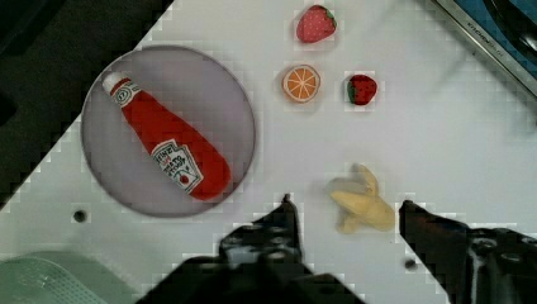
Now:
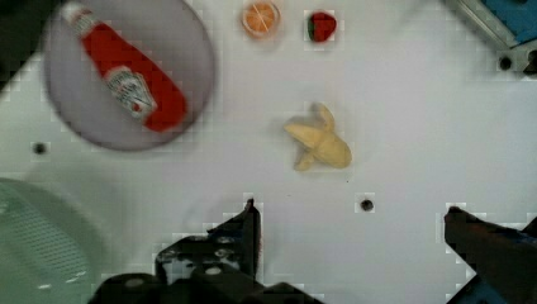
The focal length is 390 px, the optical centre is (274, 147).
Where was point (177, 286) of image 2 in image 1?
on the gripper
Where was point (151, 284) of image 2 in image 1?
on the gripper
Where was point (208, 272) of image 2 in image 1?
on the gripper
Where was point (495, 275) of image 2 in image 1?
on the gripper
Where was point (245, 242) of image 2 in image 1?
on the gripper
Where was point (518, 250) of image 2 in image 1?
on the gripper
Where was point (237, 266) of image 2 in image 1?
on the gripper
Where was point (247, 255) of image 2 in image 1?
on the gripper
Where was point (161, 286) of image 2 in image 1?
on the gripper
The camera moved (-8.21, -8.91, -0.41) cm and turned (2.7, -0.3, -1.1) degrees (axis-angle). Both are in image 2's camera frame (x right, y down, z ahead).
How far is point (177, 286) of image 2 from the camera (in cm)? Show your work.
Match in image 1: it moves with the camera, so can't triangulate
Estimated depth: about 10.1 cm
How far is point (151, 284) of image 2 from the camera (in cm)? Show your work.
Match in image 1: it moves with the camera, so can't triangulate
Estimated depth: about 9.4 cm
